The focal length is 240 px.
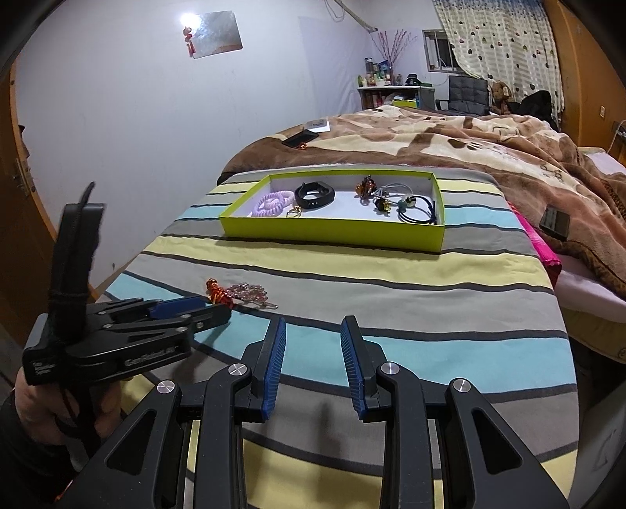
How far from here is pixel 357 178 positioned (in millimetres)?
358

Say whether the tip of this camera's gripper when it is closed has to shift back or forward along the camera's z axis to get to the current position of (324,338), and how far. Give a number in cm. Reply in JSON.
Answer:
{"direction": "forward", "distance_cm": 5.1}

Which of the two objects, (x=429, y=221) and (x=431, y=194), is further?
(x=431, y=194)

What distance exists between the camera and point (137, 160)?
1.084 m

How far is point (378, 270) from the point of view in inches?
8.79

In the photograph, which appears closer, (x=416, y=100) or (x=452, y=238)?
(x=452, y=238)

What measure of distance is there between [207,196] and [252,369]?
0.496 meters

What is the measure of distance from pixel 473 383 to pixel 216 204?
476 mm

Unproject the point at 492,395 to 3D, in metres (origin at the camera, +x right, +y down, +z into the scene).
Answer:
(0.122, 0.089, 0.108)

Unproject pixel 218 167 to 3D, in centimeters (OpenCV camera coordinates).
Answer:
(-65.0, -67.0, 151.3)

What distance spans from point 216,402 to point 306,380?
0.346 ft

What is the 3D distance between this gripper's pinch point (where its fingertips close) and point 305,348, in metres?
0.056

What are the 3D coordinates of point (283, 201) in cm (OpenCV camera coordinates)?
(-4.2, -9.2, 35.1)

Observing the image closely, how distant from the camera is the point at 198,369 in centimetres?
17.1

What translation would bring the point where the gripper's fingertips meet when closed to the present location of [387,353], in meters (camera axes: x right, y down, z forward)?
(0.053, 0.029, 0.030)

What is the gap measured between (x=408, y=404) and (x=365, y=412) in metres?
0.014

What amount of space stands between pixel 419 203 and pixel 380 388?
0.952 feet

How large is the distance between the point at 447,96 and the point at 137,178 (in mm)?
2849

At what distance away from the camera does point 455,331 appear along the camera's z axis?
157 mm

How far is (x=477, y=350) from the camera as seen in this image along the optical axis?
0.139 metres

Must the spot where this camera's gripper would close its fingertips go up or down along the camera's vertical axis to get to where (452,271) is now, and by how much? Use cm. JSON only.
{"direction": "up", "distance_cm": 2.8}

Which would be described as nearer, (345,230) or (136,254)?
(345,230)

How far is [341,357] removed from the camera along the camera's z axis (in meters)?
0.165

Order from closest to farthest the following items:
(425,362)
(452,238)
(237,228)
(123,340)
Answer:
(123,340) → (425,362) → (452,238) → (237,228)

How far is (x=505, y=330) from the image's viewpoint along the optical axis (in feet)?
0.462

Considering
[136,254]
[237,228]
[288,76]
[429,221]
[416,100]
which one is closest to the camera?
[429,221]

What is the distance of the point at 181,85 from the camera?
105.4cm
